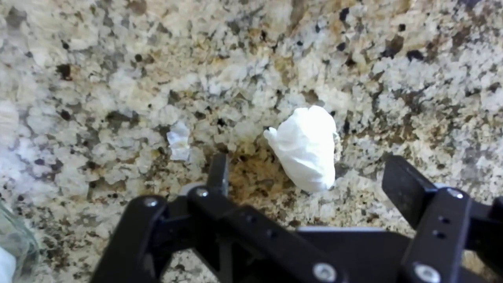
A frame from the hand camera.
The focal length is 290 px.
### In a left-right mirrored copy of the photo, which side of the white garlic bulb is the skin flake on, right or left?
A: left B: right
B

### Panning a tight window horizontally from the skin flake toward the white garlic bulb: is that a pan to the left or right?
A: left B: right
B

